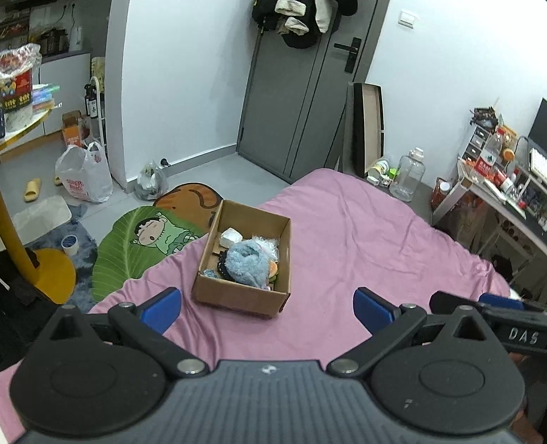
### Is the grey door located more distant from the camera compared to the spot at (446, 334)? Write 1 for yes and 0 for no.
1

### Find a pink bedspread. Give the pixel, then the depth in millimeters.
(359, 245), 673 mm

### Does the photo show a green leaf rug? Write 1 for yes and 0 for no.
1

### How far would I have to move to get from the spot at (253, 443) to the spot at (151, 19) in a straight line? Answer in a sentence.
The direct distance between the spot at (253, 443) and the spot at (151, 19) works out to 1396 mm.

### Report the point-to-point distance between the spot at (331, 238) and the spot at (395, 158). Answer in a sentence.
In the real scene, the spot at (331, 238) and the spot at (395, 158) are separated by 892 mm, point to point.

